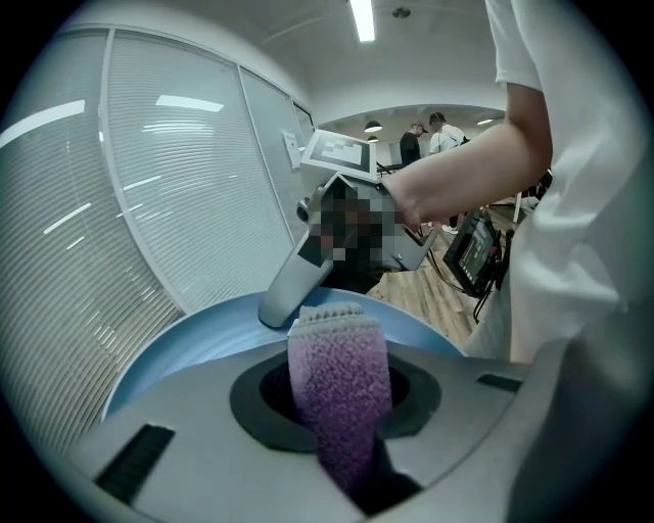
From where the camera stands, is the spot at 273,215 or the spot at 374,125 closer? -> the spot at 273,215
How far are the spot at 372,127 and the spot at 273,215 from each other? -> 4.08 m
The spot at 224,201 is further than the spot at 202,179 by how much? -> 0.15 m
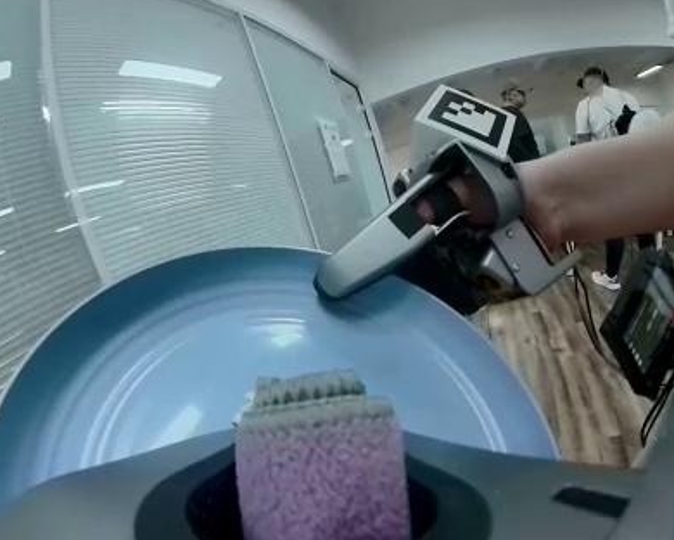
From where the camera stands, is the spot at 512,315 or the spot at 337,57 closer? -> the spot at 512,315
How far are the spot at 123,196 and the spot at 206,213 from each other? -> 0.31 m
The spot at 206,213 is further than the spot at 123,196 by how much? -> 0.27 m
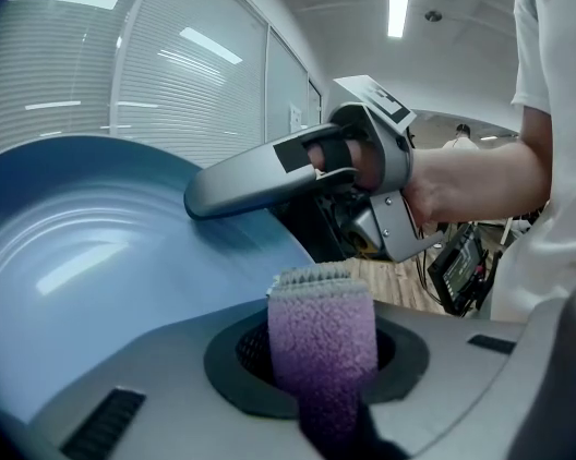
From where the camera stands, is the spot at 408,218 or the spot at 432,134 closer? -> the spot at 408,218
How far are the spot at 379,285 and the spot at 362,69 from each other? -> 3.70 m
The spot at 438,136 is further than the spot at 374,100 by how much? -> 2.14 m
